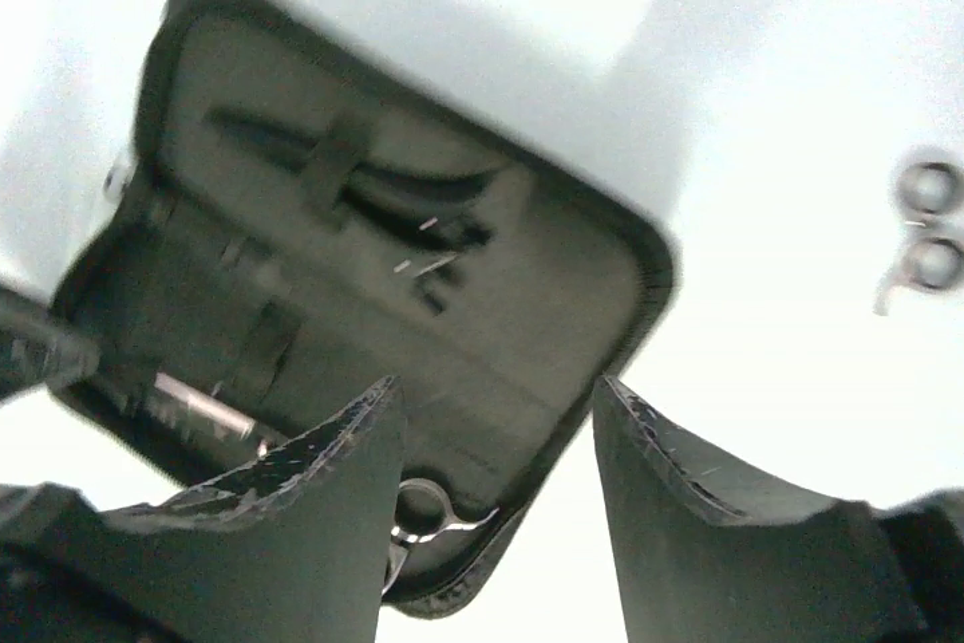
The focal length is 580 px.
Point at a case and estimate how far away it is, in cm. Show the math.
Pixel: (344, 244)
Endpoints: (127, 185), (569, 440)
Span in the image = √((569 - 127)² + (440 - 185)²) = 510 px
Physical span ≈ 21.3 cm
Depth = focal length × physical span / span in the image = 580 × 21.3 / 510 = 24.2 cm
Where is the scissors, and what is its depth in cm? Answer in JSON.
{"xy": [944, 247], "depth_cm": 24.5}
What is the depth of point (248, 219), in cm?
23.5
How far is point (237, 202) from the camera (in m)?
0.233
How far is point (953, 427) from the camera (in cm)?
24.5
